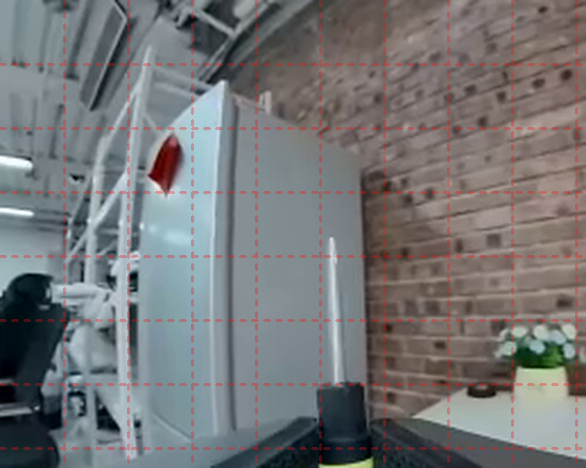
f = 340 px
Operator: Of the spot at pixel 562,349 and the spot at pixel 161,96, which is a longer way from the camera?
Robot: the spot at pixel 161,96
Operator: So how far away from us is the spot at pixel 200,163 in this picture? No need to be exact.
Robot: 816 mm
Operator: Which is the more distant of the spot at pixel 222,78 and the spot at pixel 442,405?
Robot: the spot at pixel 222,78
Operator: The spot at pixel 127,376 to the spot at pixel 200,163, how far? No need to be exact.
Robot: 740 mm
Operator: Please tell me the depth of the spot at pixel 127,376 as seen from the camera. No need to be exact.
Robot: 1035 mm
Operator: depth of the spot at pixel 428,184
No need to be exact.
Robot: 1004 mm
